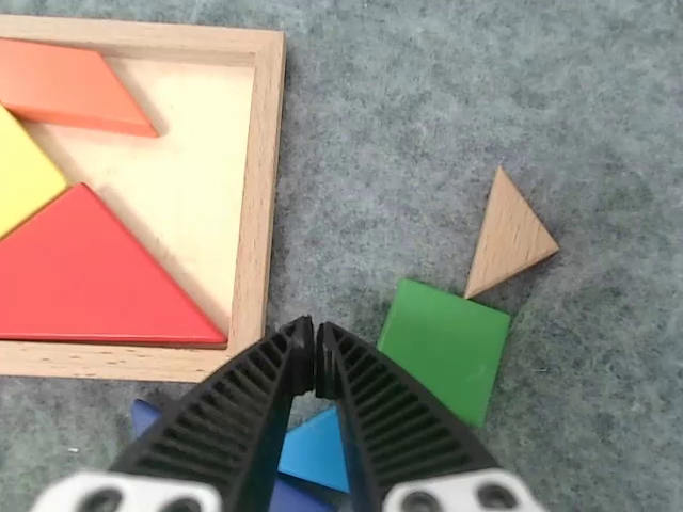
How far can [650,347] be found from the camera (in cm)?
15.8

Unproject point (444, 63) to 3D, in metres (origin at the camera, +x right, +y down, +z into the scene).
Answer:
(0.041, -0.071, 0.184)

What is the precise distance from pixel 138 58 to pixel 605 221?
0.577 feet

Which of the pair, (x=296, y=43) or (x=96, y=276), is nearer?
(x=96, y=276)

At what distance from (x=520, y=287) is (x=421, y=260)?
3.4 cm

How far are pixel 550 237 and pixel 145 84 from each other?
0.150m

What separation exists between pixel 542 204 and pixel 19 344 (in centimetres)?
17.3

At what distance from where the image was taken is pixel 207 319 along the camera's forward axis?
14.9 centimetres

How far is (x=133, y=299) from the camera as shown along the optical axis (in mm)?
147

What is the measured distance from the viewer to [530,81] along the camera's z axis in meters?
0.182

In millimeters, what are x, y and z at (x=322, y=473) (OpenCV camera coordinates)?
(-4, 62, 136)

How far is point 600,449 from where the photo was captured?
5.90 inches

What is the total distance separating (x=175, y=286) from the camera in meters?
0.150

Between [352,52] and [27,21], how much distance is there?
11.8 cm

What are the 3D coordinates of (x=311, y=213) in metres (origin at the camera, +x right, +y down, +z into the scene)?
(-0.009, -0.013, 0.169)

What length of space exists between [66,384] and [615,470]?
171 mm

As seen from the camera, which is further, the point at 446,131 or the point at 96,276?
the point at 446,131

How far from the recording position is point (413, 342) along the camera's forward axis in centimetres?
14.7

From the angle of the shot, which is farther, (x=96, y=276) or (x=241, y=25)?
(x=241, y=25)

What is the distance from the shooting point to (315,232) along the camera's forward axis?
0.549 ft

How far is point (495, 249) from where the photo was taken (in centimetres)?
16.0
